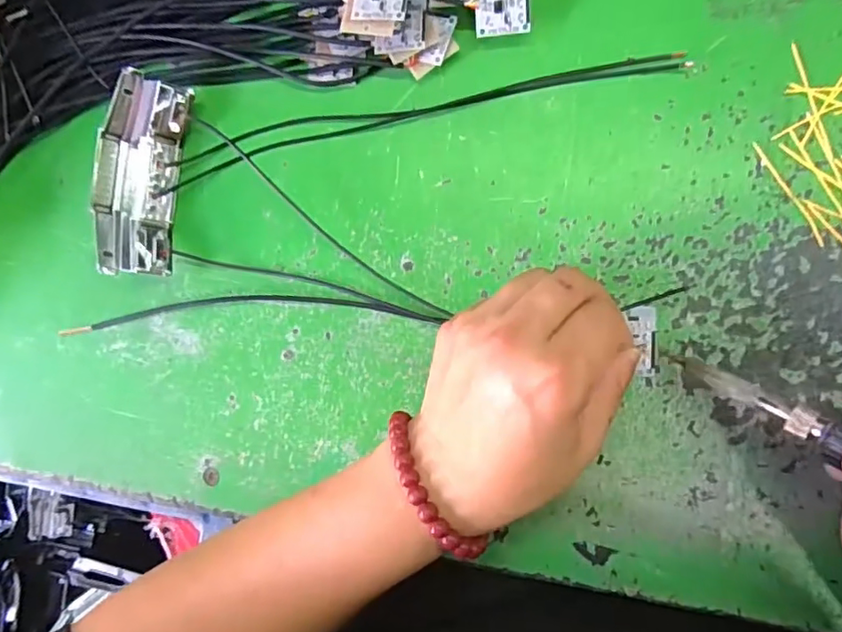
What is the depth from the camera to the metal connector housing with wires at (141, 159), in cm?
28.9
